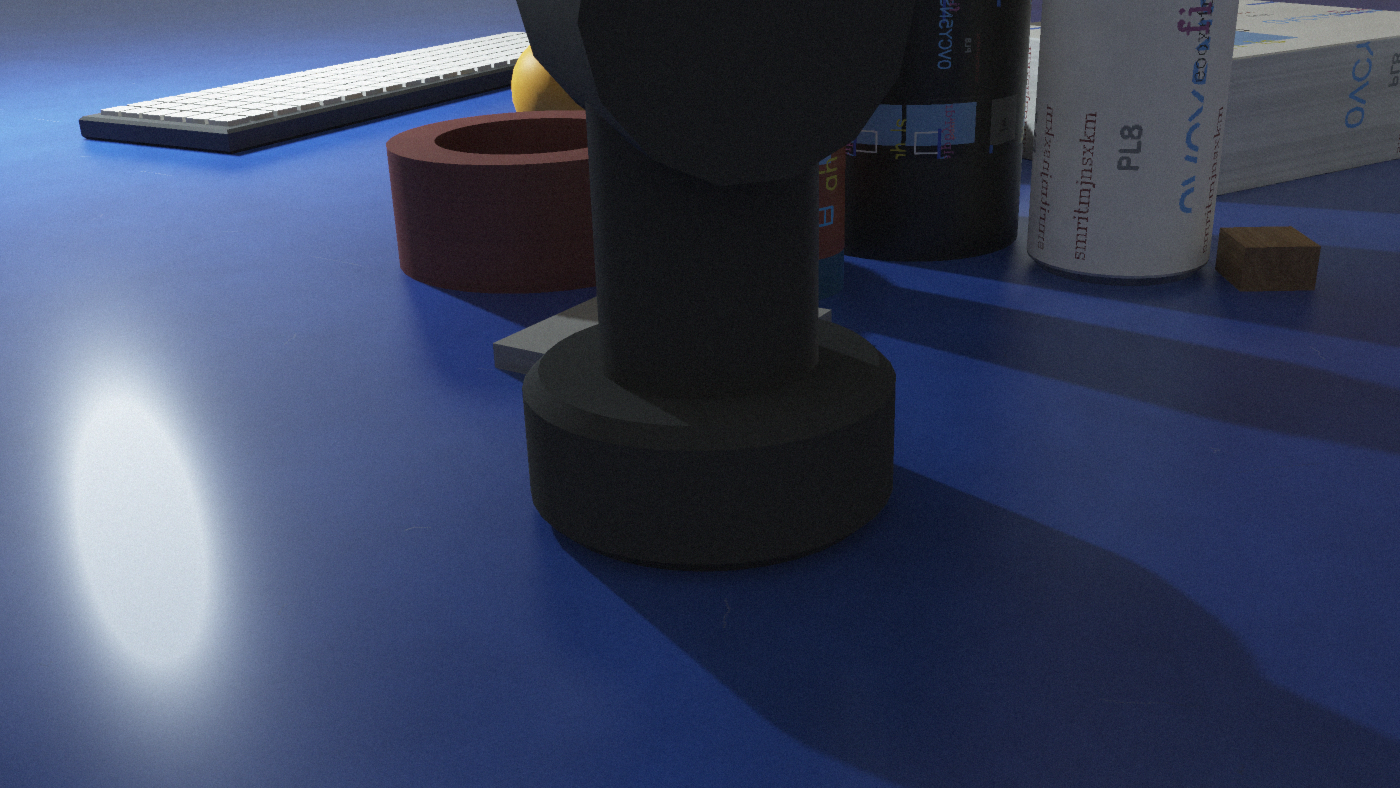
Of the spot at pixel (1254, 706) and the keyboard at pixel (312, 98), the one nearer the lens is the spot at pixel (1254, 706).
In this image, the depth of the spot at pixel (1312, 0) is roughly 53.2 inches.
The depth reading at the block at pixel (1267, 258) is 18.3 inches.
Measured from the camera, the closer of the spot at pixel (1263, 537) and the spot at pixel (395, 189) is the spot at pixel (1263, 537).
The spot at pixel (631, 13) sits 9.8 inches from the camera.
